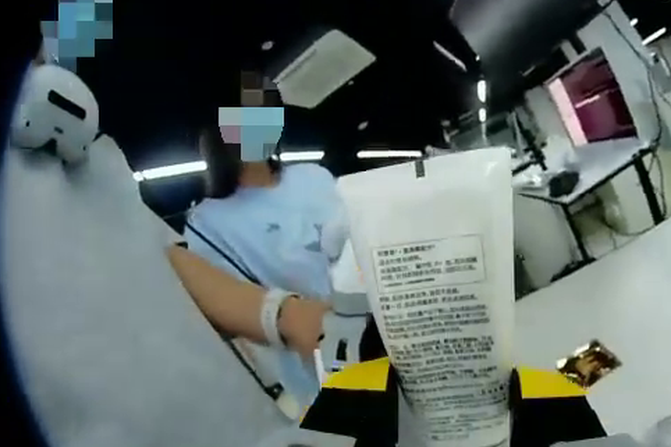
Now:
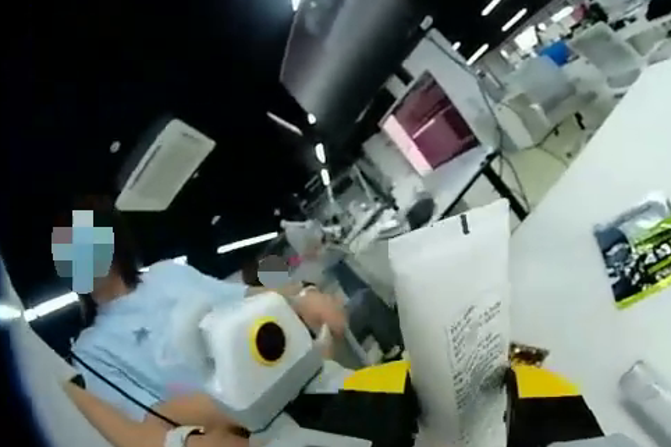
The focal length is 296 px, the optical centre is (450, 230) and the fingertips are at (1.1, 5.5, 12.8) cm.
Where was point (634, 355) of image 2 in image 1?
out of view
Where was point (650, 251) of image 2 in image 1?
out of view
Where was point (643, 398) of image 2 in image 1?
out of view
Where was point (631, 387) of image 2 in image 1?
[666, 434]
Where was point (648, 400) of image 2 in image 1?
out of view
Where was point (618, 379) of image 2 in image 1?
[659, 420]
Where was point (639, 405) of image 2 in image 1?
out of view
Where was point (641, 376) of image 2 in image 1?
out of view
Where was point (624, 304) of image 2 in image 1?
out of view
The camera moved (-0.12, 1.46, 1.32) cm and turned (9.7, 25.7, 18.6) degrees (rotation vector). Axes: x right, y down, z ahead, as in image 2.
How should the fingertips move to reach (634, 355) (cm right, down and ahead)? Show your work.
Match in image 1: out of view, so can't triangulate
Estimated depth: about 20.8 cm
Right of the camera: about 16.2 cm
Down from the camera: about 11.2 cm
Offset = (right, down, depth) - fingertips = (16.2, 11.2, 20.8) - (1.1, 5.5, 12.8) = (15.1, 5.7, 8.0) cm
If I closed now, would that point be between the fingertips? no
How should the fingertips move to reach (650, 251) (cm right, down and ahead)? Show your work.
Match in image 1: out of view, so can't triangulate
Estimated depth: about 27.7 cm
Right of the camera: about 22.5 cm
Down from the camera: about 2.4 cm
Offset = (right, down, depth) - fingertips = (22.5, 2.4, 27.7) - (1.1, 5.5, 12.8) = (21.4, -3.1, 14.9) cm
If I closed now, would that point be between the fingertips? no
